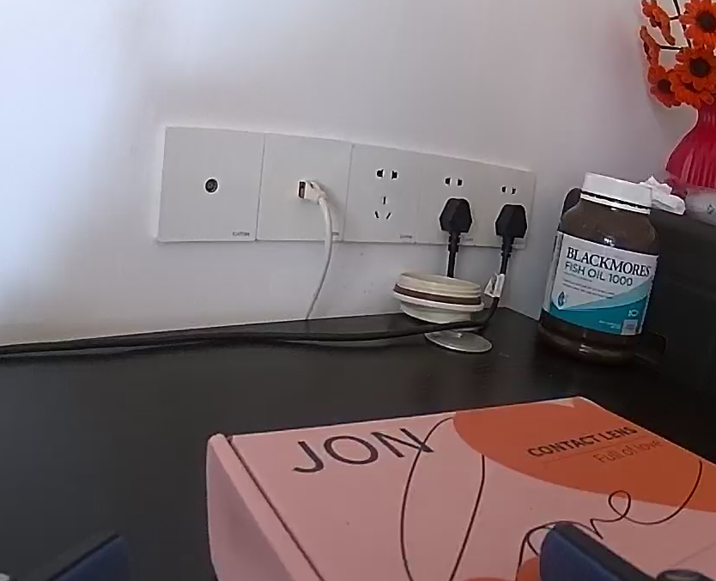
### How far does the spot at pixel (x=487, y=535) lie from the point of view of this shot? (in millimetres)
158 mm

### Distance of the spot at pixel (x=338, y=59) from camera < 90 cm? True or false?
True

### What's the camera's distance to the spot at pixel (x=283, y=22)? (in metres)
0.500 m

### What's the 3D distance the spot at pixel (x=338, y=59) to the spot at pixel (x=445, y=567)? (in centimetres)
48.0 cm

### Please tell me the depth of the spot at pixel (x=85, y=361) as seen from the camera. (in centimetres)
40.4 cm

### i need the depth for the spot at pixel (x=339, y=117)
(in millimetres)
552 mm

